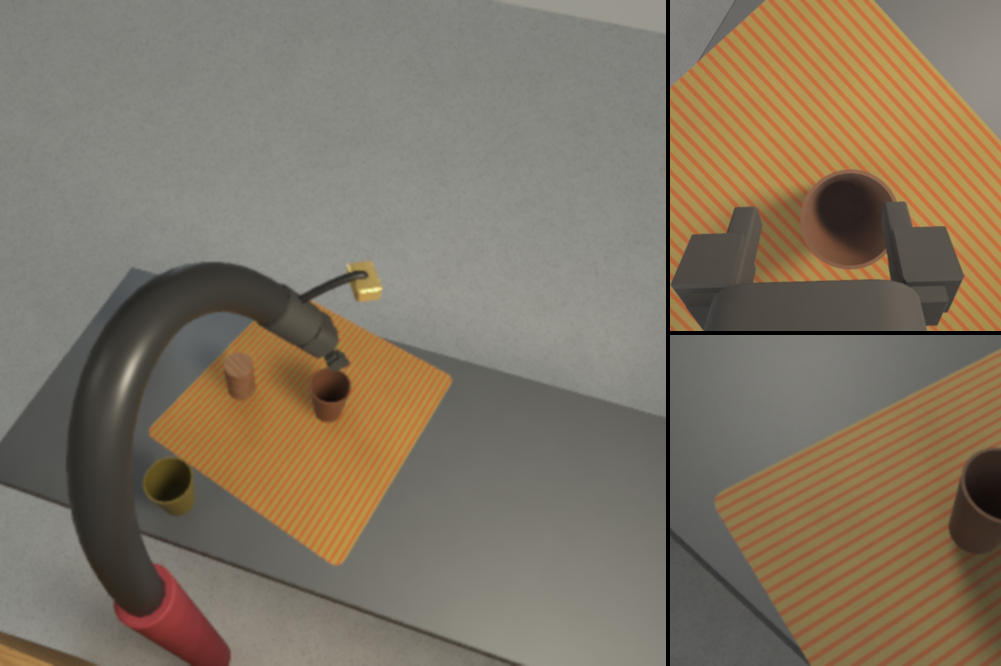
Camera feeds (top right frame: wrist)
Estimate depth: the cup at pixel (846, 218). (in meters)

0.316

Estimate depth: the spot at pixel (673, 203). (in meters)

0.310

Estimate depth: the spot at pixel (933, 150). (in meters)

0.324

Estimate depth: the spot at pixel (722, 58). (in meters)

0.311

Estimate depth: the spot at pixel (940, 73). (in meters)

0.324

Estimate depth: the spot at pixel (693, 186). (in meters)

0.311

